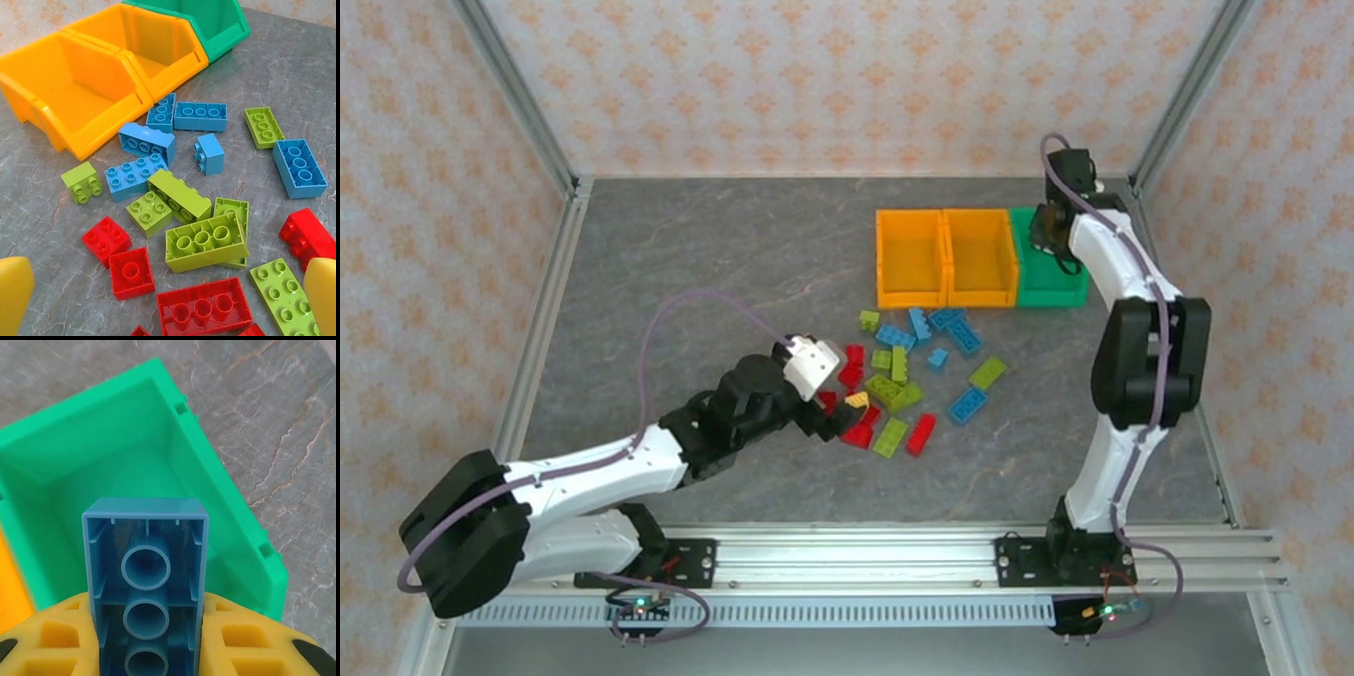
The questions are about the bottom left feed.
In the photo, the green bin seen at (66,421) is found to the left of the gripper.
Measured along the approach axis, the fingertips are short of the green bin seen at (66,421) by 9.3 centimeters.
